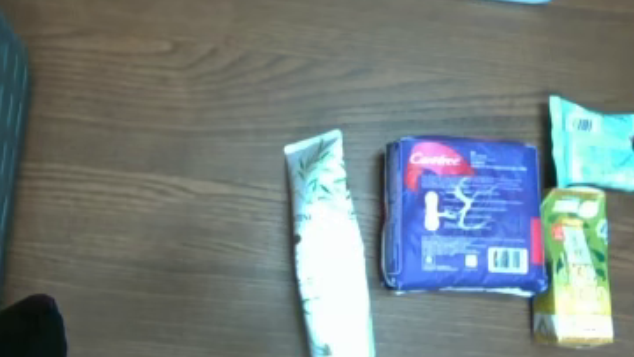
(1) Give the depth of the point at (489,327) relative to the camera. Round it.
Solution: about 20 inches
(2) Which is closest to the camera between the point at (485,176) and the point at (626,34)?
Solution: the point at (485,176)
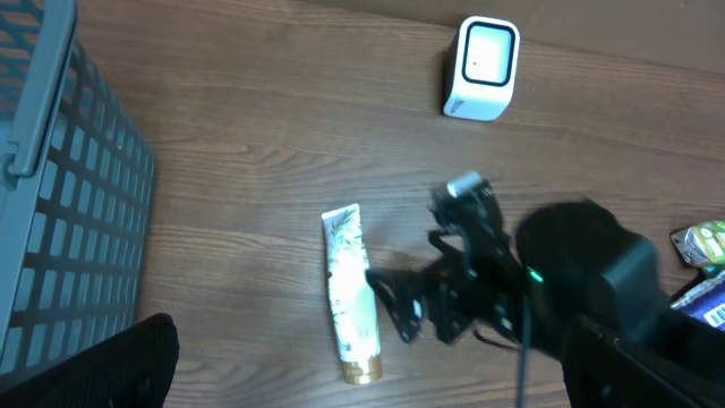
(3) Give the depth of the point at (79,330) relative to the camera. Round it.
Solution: about 12 inches
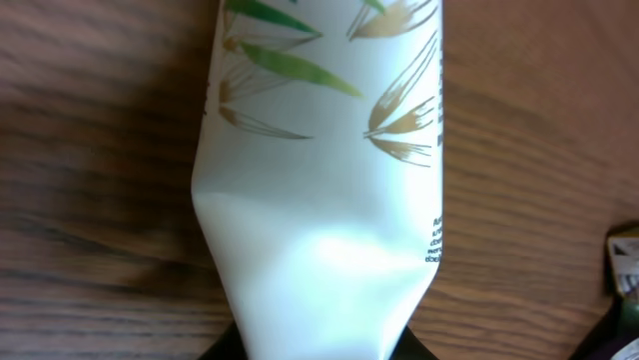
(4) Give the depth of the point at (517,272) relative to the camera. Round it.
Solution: about 8 inches
